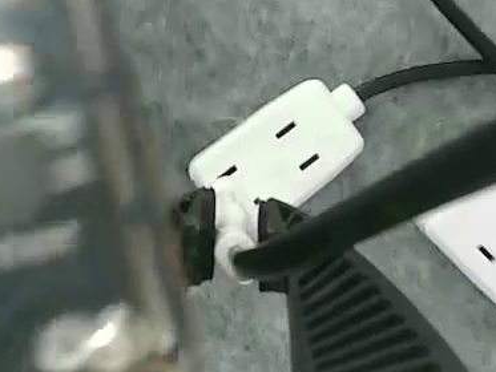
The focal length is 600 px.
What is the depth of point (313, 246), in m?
0.101
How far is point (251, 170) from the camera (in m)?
0.181
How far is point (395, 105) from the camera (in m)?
0.201
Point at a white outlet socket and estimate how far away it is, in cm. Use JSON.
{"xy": [275, 146], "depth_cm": 18.1}
